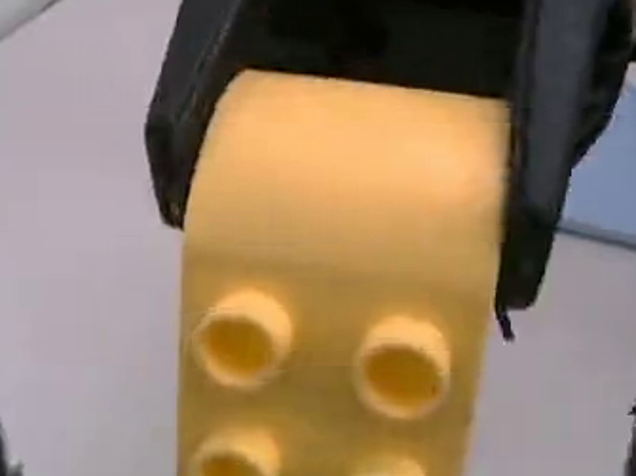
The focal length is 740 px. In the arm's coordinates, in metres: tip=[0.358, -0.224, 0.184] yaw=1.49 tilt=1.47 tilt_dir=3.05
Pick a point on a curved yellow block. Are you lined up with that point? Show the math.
Curved yellow block: at (346, 190)
Where the gripper would land if lowered vertically: (318, 444)
Offset right in the image ≈ 0.000 m
Offset up in the image ≈ 0.001 m
Image right, in the arm's axes = (cos(yaw), sin(yaw)) = (cos(1.49), sin(1.49)) = (0.081, 0.997)
Image up, in the arm's axes = (-sin(yaw), cos(yaw)) = (-0.997, 0.081)
Move = offset right * image right + offset up * image up = 0.000 * (0.081, 0.997) + 0.001 * (-0.997, 0.081) = (-0.001, 0.000) m
Goal = tip + move = (0.358, -0.224) + (-0.001, 0.000) = (0.357, -0.224) m
Distance to move = sqrt((-0.001)^2 + 0.000^2) = 0.001 m
Lined up (within 0.02 m)? 0.001 < 0.02, so yes
